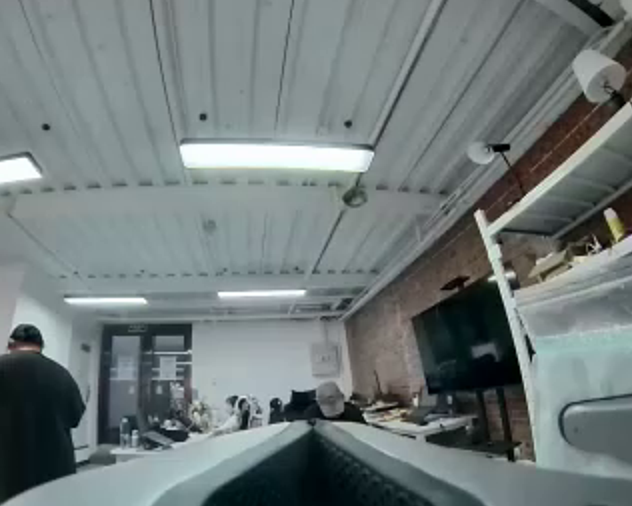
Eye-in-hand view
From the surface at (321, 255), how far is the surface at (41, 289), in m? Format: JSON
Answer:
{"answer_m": 4.18}
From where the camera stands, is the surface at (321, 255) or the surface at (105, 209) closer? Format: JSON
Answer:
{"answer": "surface at (105, 209)"}
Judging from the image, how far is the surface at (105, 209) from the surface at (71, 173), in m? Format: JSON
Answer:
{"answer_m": 0.44}
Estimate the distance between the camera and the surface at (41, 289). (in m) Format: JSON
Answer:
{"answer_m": 3.46}
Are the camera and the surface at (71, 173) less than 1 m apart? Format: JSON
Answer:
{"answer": false}
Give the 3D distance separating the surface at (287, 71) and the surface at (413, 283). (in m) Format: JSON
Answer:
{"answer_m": 2.80}
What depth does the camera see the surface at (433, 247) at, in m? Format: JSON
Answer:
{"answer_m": 3.29}
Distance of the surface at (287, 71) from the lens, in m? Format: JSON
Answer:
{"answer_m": 1.77}
